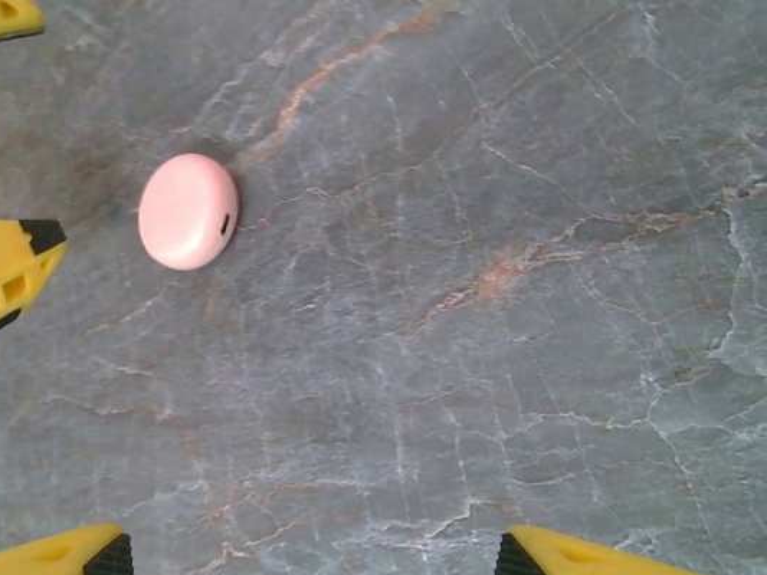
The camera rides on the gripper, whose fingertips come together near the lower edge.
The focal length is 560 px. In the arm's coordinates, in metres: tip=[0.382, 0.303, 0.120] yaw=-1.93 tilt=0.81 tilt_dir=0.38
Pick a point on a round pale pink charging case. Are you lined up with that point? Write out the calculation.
Round pale pink charging case: at (189, 204)
Going straight down, the gripper lands at: (496, 482)
Error right in the image ≈ -0.113 m
Error up in the image ≈ 0.106 m
Image right, in the arm's axes = (cos(yaw), sin(yaw)) = (cos(-1.93), sin(-1.93)) = (-0.352, -0.936)
Image up, in the arm's axes = (-sin(yaw), cos(yaw)) = (0.936, -0.352)
Move = error right * image right + error up * image up = -0.113 * (-0.352, -0.936) + 0.106 * (0.936, -0.352) = (0.139, 0.068) m
Goal = tip + move = (0.382, 0.303) + (0.139, 0.068) = (0.521, 0.371) m
Length of the move = sqrt(0.139^2 + 0.068^2) = 0.155 m
Lined up (within 0.02 m)? 0.155 >= 0.02, so no
